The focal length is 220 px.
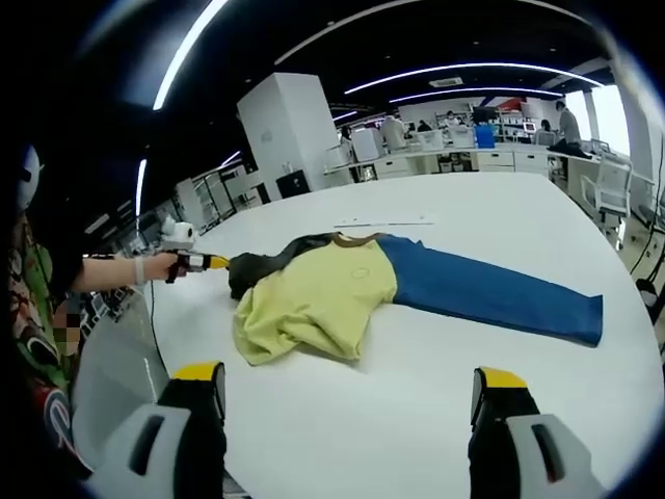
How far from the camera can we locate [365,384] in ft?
0.653

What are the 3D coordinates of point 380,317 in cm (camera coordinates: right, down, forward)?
(4.6, 6.9, 27.7)

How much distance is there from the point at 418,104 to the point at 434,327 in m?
6.889

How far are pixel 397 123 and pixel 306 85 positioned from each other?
1968 mm

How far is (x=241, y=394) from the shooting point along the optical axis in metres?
0.216

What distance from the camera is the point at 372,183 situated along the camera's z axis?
3.507 feet

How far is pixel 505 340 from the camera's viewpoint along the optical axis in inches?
7.08

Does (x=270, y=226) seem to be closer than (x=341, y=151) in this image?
Yes

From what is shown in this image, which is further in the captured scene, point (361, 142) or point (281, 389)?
point (361, 142)

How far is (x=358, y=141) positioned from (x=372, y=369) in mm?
2618

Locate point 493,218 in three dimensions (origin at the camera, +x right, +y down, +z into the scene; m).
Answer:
(0.334, -0.104, 0.409)

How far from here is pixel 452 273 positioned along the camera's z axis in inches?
11.83

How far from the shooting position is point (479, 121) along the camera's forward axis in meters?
3.811

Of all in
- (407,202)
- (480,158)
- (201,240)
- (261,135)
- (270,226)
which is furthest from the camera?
(261,135)

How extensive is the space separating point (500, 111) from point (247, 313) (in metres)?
6.366

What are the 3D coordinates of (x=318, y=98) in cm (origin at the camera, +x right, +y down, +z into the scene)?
(-43.7, -266.4, 274.4)

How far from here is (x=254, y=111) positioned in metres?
2.519

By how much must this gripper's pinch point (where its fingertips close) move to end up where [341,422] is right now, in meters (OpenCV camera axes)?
(-0.015, 0.092, 0.039)

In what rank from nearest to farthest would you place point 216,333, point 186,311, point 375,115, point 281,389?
point 281,389
point 216,333
point 186,311
point 375,115

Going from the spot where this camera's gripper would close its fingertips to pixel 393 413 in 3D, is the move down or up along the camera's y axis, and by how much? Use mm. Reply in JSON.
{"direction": "down", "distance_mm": 79}

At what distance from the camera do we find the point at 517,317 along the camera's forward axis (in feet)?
0.632

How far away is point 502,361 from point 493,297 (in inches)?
3.75

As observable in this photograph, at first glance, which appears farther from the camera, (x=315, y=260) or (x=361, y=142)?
(x=361, y=142)

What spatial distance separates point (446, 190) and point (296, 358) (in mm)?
689

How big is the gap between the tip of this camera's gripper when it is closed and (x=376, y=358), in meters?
0.110

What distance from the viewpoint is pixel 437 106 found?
4.613m

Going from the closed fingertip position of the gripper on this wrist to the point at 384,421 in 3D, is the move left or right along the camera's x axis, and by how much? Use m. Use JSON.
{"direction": "right", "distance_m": 0.024}
